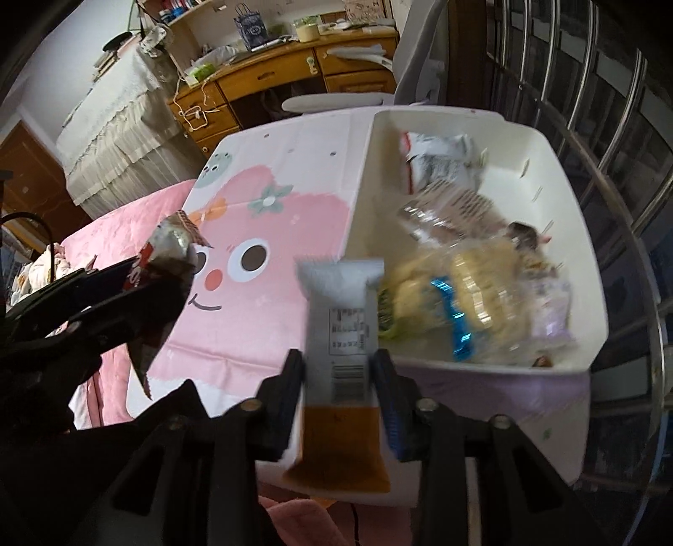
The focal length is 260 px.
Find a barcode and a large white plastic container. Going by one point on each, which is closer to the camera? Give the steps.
Barcode: pixel (347, 376), depth ≈ 11.3 cm
Large white plastic container: pixel (526, 182), depth ≈ 28.8 cm
Comparison: 11.3 < 28.8
Closer: barcode
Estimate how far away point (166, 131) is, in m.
1.029
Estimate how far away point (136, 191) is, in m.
1.306
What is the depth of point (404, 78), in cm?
43.7
